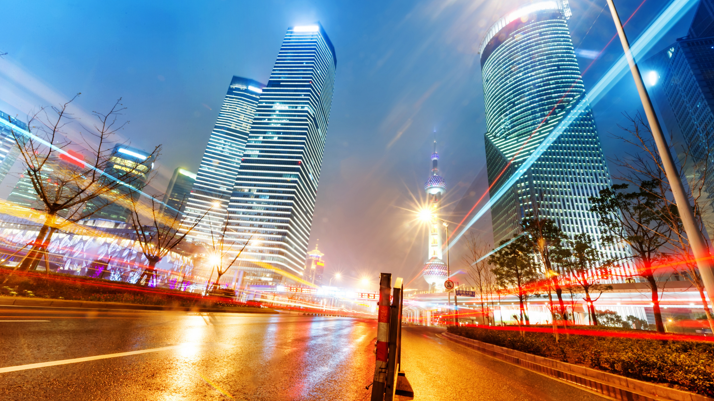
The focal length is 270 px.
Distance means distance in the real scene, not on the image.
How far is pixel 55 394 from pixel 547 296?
207ft

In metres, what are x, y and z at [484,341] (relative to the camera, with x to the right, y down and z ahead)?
(7.21, 7.95, 15.24)

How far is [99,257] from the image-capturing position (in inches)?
1621

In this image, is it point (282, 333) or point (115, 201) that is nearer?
point (282, 333)

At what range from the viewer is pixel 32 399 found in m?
2.34

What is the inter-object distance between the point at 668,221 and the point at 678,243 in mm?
4838

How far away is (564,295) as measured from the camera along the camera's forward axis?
61.2 meters

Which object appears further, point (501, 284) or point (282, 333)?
point (501, 284)

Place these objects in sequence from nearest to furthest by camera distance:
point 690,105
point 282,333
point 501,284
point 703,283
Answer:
point 703,283, point 282,333, point 501,284, point 690,105

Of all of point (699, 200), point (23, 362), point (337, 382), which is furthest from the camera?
point (699, 200)

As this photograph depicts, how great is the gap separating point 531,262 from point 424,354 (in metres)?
38.9

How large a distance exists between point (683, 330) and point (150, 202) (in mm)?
62342

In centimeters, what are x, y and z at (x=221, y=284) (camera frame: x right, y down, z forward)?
(-1332, 830, 2654)

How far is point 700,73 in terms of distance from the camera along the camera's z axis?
74.4m

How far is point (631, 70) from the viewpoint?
24.1 feet

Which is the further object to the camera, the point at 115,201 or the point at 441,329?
the point at 441,329

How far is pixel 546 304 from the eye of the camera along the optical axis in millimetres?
58191

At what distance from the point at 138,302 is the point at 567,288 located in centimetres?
3975

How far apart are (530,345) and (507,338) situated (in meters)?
2.19

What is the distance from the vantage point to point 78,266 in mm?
42471

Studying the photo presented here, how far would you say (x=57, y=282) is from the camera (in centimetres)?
1211

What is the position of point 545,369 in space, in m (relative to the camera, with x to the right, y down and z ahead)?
(6.03, 5.42, 8.64)

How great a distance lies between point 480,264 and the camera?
31.1m
